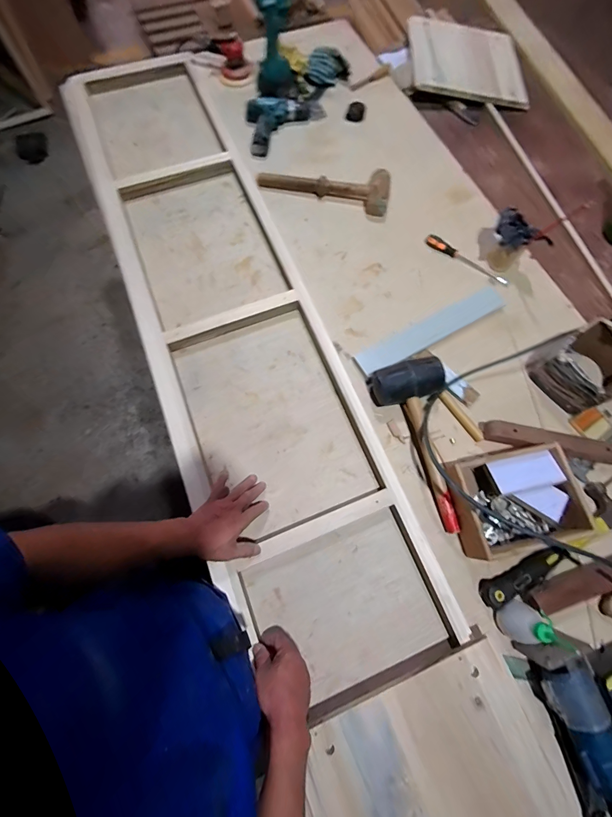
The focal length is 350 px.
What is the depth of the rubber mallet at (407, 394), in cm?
69.7
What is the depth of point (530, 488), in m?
0.609
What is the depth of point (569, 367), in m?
0.686
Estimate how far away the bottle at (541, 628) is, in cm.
58.8
